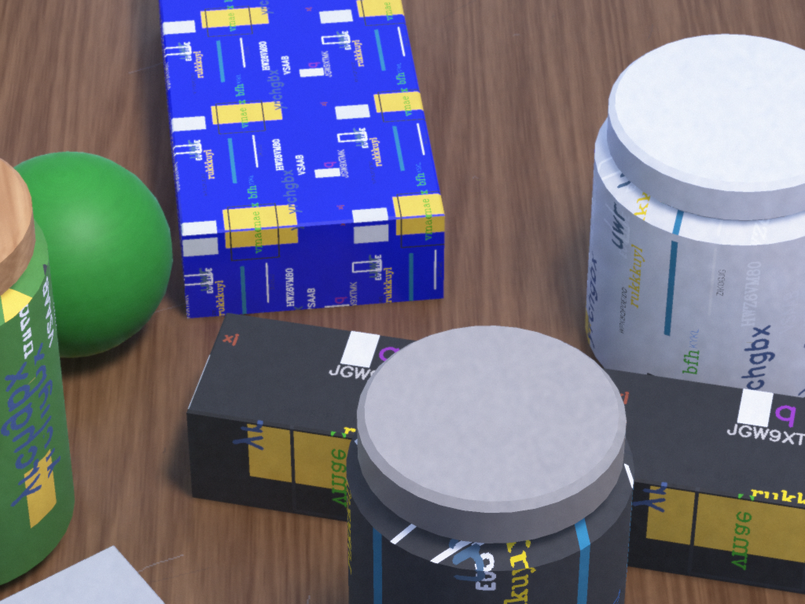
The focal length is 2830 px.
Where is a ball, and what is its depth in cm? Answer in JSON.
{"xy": [98, 248], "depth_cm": 88.6}
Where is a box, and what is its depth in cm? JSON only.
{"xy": [299, 156], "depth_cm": 94.8}
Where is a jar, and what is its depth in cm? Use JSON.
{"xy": [489, 475], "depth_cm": 71.3}
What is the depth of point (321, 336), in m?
0.880
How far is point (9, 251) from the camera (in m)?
0.780
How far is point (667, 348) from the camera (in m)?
0.887
